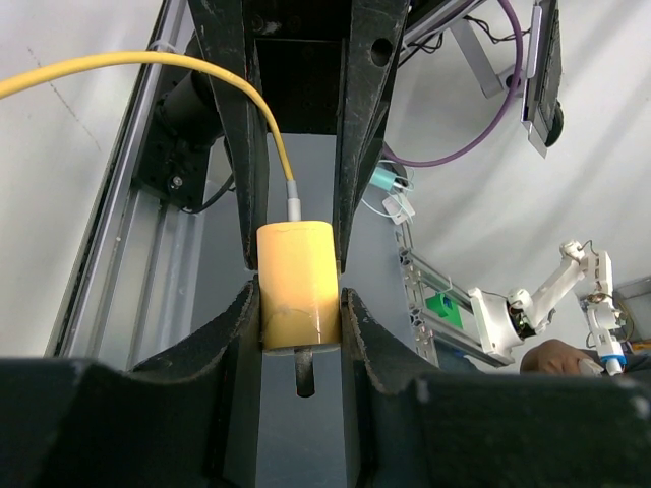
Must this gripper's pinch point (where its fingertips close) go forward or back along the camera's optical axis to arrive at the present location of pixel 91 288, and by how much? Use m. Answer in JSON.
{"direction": "forward", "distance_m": 0.147}

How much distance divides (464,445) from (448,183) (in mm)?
1134

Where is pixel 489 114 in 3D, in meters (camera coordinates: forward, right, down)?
(0.925, 0.388, -0.310)

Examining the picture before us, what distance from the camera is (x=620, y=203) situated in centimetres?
119.8

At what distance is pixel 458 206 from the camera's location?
3.855 feet

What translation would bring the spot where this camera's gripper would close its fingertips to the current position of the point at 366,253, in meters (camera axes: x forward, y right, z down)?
(0.509, 0.076, -0.006)

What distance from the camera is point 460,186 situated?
1108mm

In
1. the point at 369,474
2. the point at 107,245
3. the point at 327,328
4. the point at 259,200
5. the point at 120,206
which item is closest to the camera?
the point at 369,474

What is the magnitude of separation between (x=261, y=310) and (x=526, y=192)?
1188 mm

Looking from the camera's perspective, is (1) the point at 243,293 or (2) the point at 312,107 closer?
(1) the point at 243,293

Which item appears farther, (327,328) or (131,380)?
(327,328)

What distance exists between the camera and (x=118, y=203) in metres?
0.341

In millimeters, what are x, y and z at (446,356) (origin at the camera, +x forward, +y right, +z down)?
(739, 227, 204)

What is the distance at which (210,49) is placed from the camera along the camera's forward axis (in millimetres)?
133

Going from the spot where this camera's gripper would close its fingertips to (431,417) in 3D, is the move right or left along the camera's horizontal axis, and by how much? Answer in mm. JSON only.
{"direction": "right", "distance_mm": 16}

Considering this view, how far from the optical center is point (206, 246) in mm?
398

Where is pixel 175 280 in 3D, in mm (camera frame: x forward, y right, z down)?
(355, -133, 30)

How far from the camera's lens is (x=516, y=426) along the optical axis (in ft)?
0.101

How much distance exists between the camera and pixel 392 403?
0.045 m

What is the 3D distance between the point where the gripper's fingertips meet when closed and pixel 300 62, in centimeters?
9.4

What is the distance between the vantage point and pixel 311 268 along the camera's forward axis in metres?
0.131

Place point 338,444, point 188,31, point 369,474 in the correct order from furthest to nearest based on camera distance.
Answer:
point 188,31
point 338,444
point 369,474

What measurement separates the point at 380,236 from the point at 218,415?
2.196 ft

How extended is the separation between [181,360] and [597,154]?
1237 millimetres

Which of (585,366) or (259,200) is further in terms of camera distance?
(585,366)

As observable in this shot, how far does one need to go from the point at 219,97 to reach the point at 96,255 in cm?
23.1

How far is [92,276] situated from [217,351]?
10.41 inches
